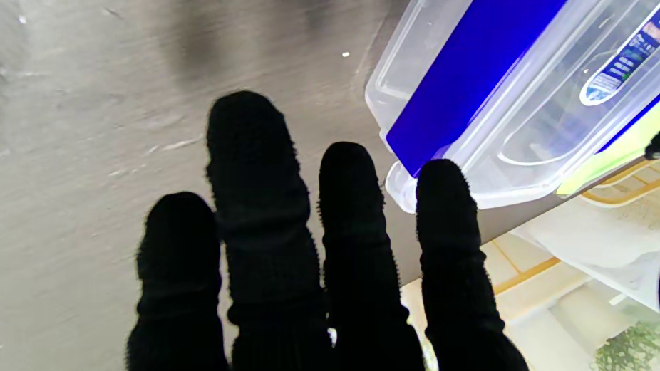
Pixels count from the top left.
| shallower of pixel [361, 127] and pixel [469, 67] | Pixel [469, 67] |
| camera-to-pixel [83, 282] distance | 23.2 centimeters |
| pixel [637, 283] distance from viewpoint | 45.8 centimeters |
